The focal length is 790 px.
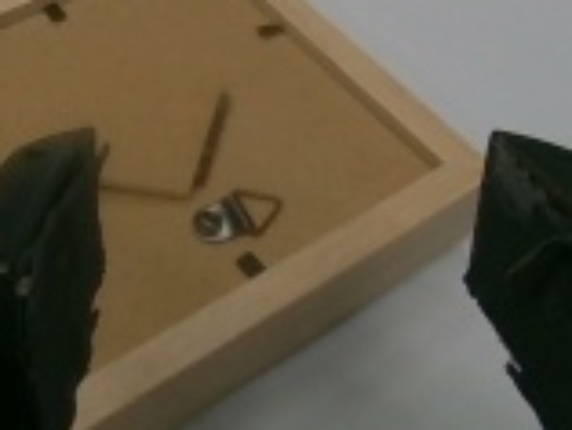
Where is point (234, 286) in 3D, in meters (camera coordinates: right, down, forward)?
(-0.011, 0.014, 0.163)

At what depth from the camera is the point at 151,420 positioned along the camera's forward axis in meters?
0.156

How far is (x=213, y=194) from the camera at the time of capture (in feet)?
0.575

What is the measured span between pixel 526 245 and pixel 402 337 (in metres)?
0.102

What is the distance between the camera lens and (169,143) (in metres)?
0.180

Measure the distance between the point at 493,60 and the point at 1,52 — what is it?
0.146 m

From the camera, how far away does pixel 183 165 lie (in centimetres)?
17.7

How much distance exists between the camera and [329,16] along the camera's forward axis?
0.254 meters

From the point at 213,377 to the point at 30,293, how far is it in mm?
92

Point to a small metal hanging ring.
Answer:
[234, 216]

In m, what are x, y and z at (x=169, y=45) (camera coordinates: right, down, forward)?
(-0.030, -0.044, 0.201)

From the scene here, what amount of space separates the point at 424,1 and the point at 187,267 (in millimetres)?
142

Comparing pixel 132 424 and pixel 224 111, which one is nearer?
pixel 132 424

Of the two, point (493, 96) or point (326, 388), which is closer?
point (326, 388)

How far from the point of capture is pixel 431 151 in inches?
7.22

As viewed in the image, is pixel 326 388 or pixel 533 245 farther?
pixel 326 388

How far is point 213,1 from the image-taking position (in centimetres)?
21.4

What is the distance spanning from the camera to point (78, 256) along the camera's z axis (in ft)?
0.288
